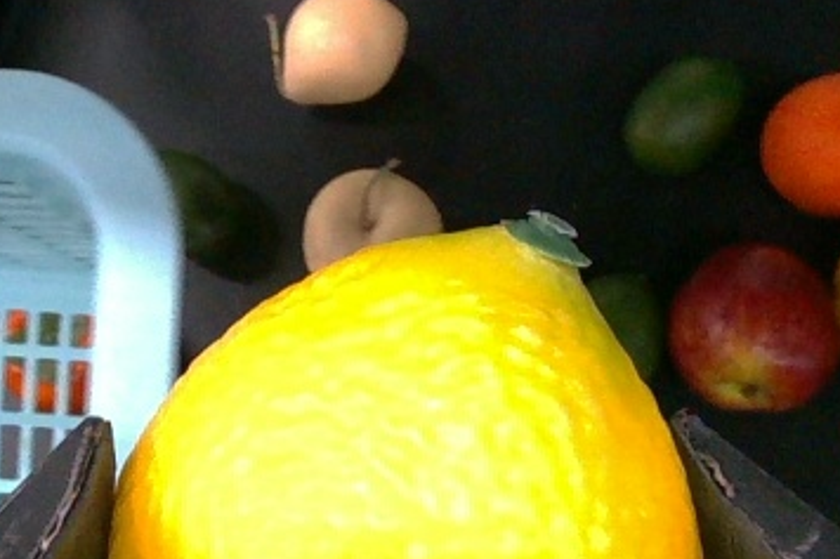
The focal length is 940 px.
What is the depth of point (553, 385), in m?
0.08
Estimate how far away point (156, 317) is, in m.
0.19
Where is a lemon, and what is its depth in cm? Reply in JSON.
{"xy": [404, 520], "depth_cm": 7.4}
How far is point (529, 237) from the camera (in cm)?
9.5
